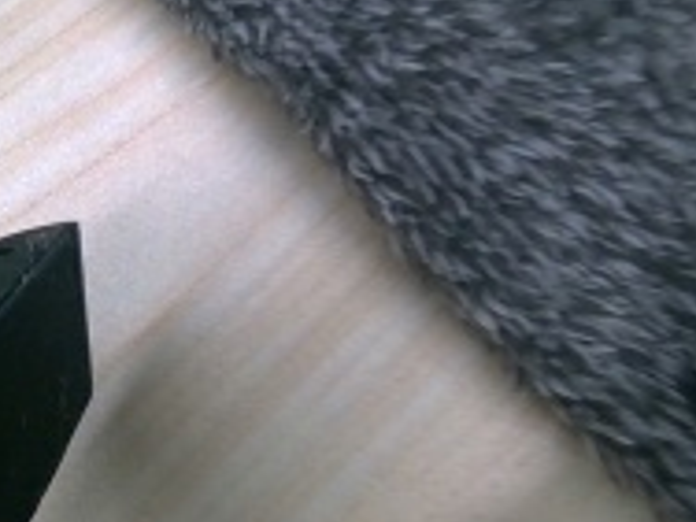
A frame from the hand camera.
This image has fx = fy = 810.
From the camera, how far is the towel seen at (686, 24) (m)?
Roughly 0.104 m from the viewpoint.

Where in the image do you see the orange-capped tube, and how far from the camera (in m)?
I can't spot any orange-capped tube.

